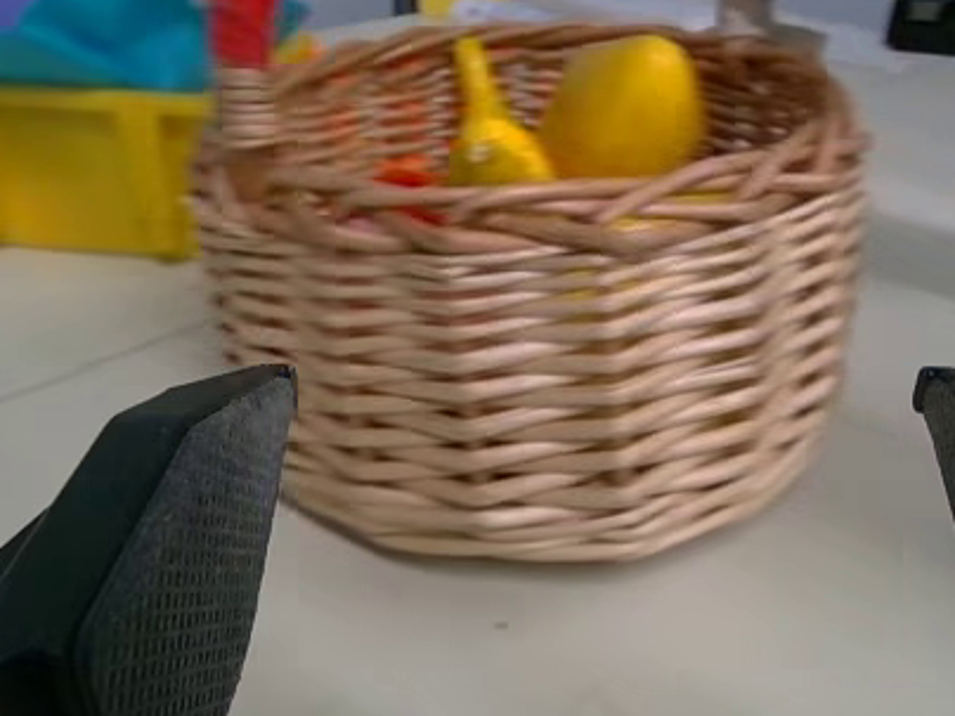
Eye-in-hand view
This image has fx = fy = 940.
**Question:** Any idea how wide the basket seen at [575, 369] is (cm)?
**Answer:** About 17.8 cm across.

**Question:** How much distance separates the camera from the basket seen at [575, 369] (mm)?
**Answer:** Estimated at 224 mm.

